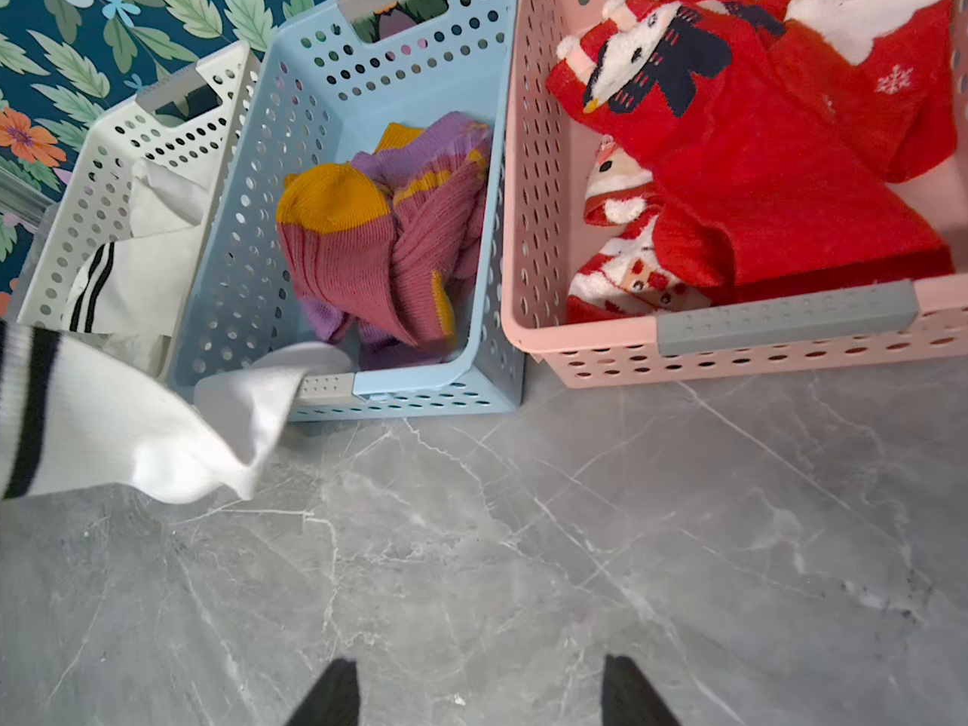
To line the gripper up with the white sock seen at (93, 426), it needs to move 16.3 cm left.
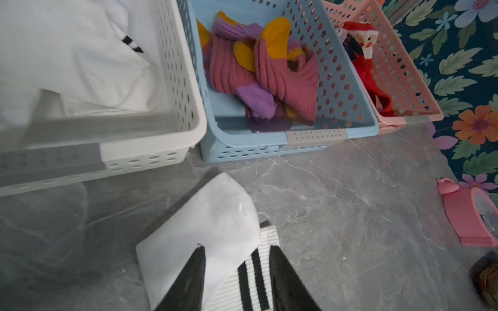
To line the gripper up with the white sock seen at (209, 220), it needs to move 3.1 cm left.
